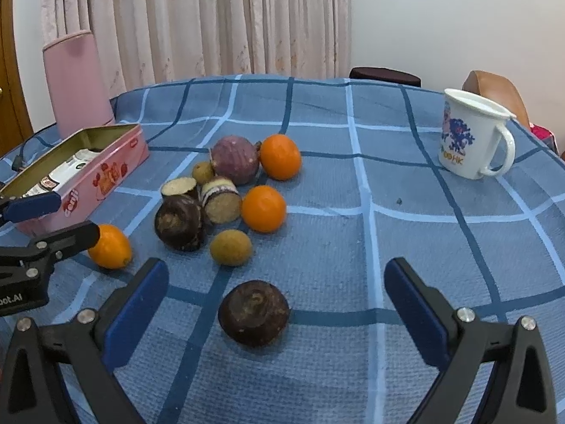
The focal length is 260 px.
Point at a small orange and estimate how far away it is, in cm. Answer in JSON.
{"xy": [262, 210], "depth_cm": 19.7}
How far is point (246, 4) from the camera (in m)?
1.270
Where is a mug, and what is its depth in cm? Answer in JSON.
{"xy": [473, 130], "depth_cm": 23.1}
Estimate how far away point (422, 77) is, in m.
2.015
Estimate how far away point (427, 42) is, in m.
1.819
